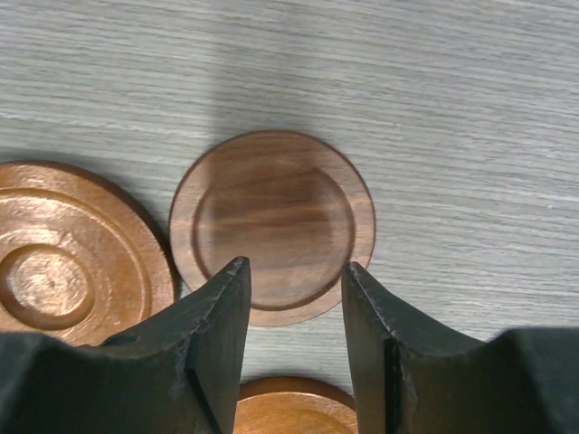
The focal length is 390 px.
Between the surface at (575,307) and the ringed coaster at pixel (42,249), the lens is nearest to the ringed coaster at pixel (42,249).
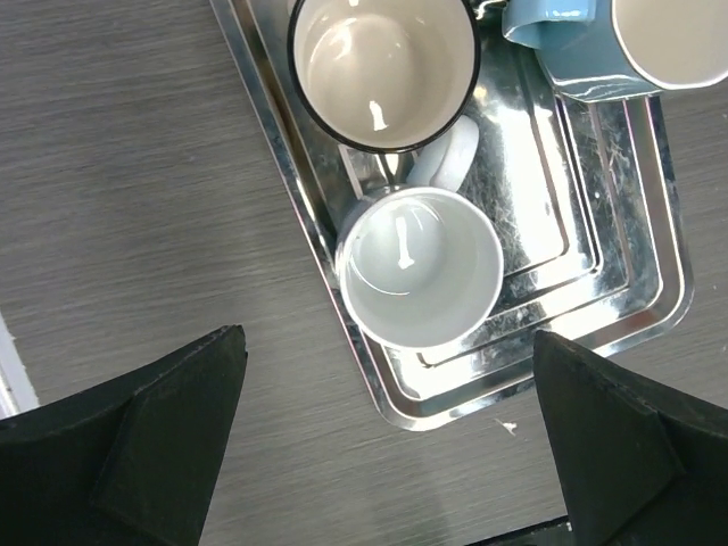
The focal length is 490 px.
Between the white cup at pixel (422,267) and the surface at (193,444), the lens is nearest to the surface at (193,444).
